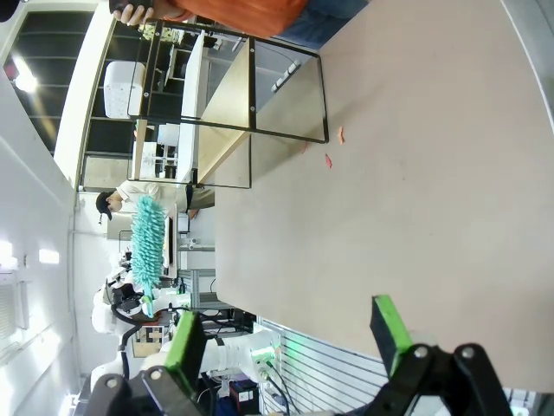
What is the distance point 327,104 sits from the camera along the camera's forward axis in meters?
0.58

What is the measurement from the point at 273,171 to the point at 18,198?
335.0cm

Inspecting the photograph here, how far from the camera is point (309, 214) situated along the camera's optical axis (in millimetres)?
630

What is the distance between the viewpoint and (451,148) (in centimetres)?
33.6

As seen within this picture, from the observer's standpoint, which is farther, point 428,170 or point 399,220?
point 399,220

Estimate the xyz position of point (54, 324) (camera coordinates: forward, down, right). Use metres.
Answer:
(3.761, 1.723, -3.498)

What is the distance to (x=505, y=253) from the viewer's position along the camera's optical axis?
268 mm

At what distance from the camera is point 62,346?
402.5cm

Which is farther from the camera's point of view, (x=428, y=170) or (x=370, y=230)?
(x=370, y=230)

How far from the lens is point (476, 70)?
291 mm

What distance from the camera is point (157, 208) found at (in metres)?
0.85

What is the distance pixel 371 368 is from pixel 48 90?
260.59 inches

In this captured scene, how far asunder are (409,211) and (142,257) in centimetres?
75.8

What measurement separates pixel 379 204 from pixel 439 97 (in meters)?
0.18

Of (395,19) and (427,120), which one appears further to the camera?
(395,19)

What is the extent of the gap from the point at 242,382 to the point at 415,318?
2123 millimetres

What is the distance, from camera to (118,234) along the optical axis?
215.18 inches

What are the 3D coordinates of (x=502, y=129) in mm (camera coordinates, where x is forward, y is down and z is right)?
(270, -93, 248)

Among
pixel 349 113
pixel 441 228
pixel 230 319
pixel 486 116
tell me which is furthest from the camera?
pixel 230 319

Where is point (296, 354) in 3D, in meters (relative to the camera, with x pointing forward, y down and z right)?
(0.923, 0.445, 0.061)

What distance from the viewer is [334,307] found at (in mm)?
539

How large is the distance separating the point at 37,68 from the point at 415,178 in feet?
22.63

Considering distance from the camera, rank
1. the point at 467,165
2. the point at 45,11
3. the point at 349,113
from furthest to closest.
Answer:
the point at 45,11 > the point at 349,113 > the point at 467,165
